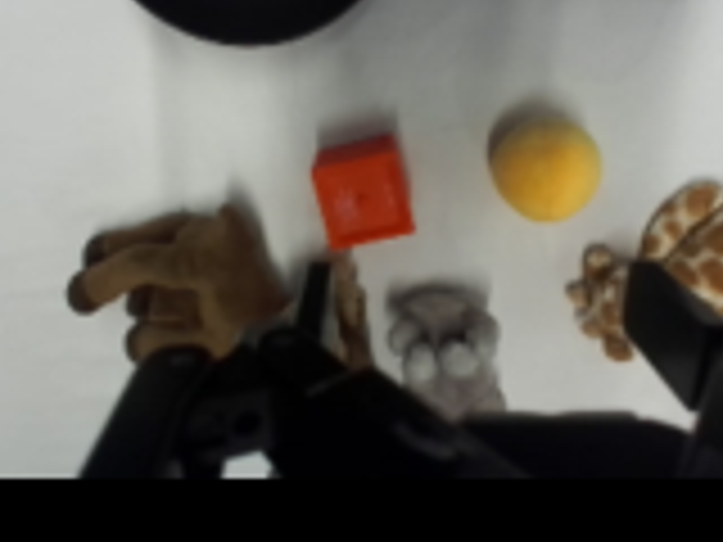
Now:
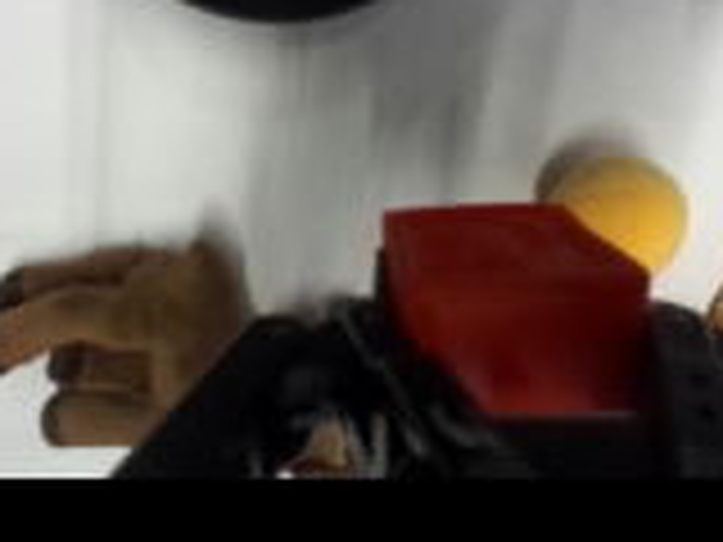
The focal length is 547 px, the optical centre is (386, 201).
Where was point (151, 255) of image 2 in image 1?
[192, 219]
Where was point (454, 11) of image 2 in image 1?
[407, 12]
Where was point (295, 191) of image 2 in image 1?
[297, 163]
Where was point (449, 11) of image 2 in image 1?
[404, 12]
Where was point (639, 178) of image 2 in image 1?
[555, 136]
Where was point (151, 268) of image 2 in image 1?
[194, 228]
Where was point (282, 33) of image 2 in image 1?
[276, 49]
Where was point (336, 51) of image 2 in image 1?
[318, 52]
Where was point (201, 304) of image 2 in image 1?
[232, 252]
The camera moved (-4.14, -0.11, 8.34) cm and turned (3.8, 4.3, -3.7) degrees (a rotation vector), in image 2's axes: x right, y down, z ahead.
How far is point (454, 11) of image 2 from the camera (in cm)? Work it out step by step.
Match in image 1: (407, 12)
Lens distortion: small
Corrected for the turn = (407, 12) rotated by (-3.8, -4.3, 3.7) degrees = (377, 52)
Disparity in x = 377 - 454 = -77 px
Pixels from centre = 377 - 386 = -9 px
Depth = (focal length · move right - pixels from centre · move ahead) / disparity = (547 · (-4.14) - (-9) · 8.34) / (-77) = (-2264.58 - (-75.06)) / (-77) = -2189.52 / (-77) = 28.4 cm
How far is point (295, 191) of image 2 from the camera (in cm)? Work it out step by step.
Match in image 1: (297, 163)
Lens distortion: small
Corrected for the turn = (297, 163) rotated by (-3.8, -4.3, 3.7) degrees = (256, 192)
Disparity in x = 256 - 295 = -39 px
Pixels from centre = 256 - 386 = -130 px
Depth = (focal length · move right - pixels from centre · move ahead) / disparity = (547 · (-4.14) - (-130) · 8.34) / (-39) = (-2264.58 - (-1084.2)) / (-39) = -1180.38 / (-39) = 30.3 cm
